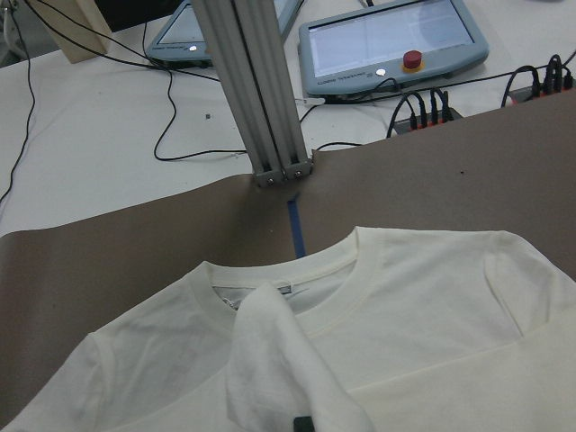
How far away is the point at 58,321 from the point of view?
44.8cm

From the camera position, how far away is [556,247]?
38.0 cm

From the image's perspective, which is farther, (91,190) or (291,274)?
(91,190)

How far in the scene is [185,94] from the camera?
828 millimetres

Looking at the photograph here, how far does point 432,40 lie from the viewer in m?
0.702

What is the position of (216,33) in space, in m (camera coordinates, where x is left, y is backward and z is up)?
(0.060, -0.346, 0.153)

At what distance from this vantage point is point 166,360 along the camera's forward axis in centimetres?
39.5

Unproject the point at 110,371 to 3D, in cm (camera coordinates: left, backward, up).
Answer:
(17.0, -39.9, -14.6)

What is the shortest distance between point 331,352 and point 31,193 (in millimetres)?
646

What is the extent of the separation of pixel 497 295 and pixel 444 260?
5.4 centimetres

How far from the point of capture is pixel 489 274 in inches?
14.90

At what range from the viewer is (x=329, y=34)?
77.8cm

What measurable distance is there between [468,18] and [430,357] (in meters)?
0.608

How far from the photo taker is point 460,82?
0.674m

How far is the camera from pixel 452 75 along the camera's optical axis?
2.221 ft

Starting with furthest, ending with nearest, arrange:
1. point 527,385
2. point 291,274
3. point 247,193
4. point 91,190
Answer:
point 91,190
point 247,193
point 291,274
point 527,385

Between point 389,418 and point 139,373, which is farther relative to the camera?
point 139,373

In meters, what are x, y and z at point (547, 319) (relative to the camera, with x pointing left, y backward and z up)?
(-0.215, -0.346, -0.084)

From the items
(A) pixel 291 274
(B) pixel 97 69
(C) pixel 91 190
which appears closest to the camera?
(A) pixel 291 274

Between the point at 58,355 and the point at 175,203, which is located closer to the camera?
the point at 58,355

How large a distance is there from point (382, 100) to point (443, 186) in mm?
300

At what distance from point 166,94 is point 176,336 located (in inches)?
22.86

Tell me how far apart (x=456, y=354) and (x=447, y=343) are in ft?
0.035
